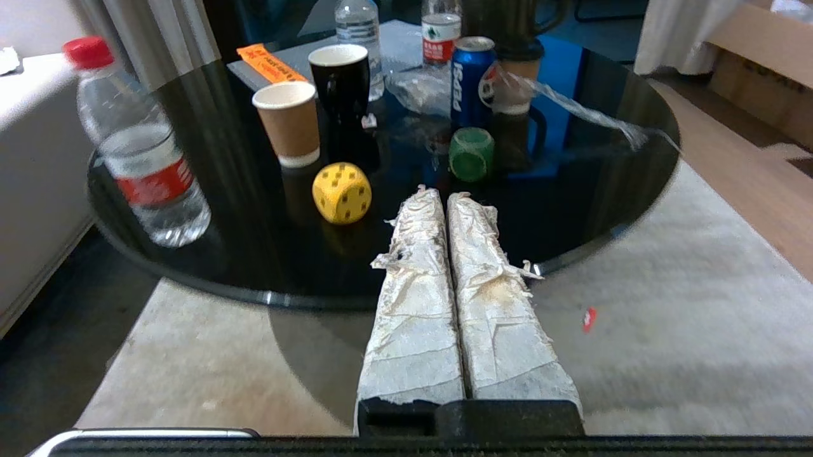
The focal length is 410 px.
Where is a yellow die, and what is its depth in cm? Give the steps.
Position in the image: (343, 194)
Opposite edges: (332, 163), (352, 222)
Span in the image = √((352 − 332)² + (222 − 163)²) = 62 px
Physical span ≈ 7.0 cm
Depth = focal length × physical span / span in the image = 410 × 7.0 / 62 = 46.3 cm
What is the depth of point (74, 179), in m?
0.914
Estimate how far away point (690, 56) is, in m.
1.623
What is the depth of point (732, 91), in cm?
155.5
